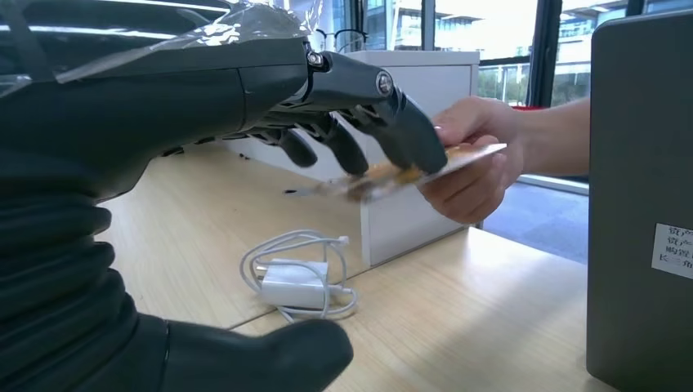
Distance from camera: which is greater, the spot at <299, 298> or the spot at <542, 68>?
the spot at <542, 68>
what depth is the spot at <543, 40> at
about 2.7 m
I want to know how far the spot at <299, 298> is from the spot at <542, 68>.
about 3.1 m
